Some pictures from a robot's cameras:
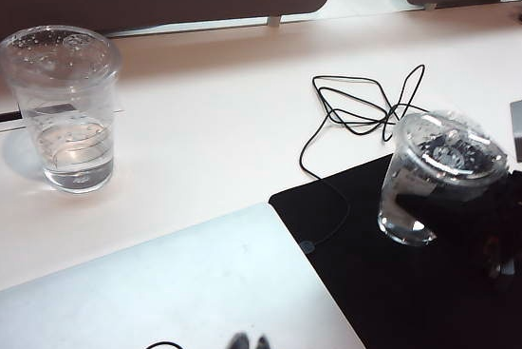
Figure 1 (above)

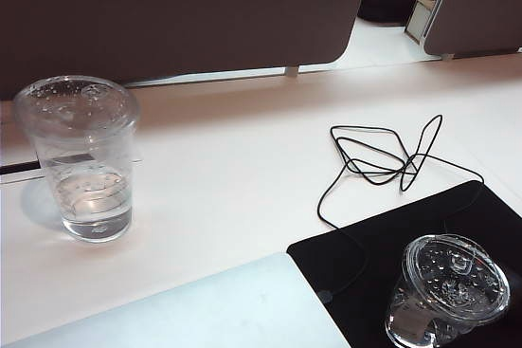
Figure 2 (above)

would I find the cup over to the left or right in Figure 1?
left

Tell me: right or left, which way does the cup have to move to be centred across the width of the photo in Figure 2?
right

